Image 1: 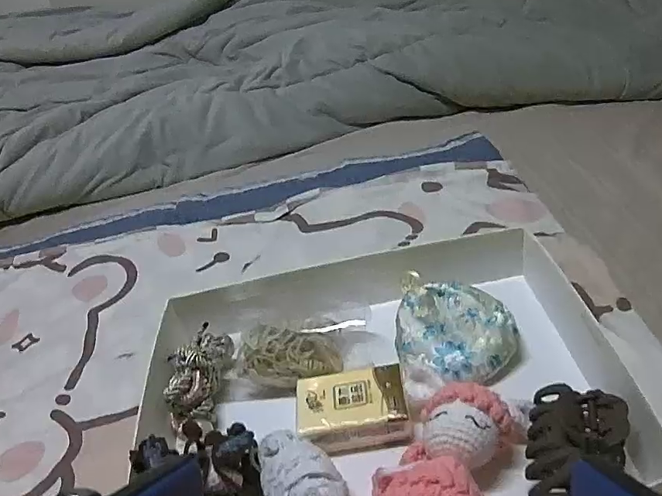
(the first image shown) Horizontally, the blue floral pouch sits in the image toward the right.
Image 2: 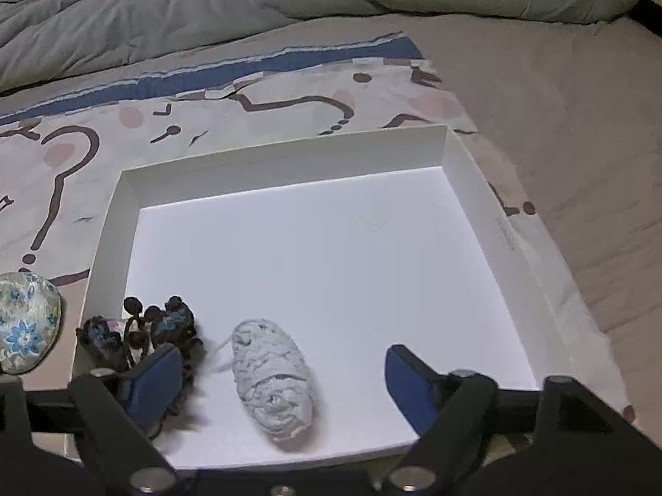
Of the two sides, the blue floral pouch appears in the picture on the left.
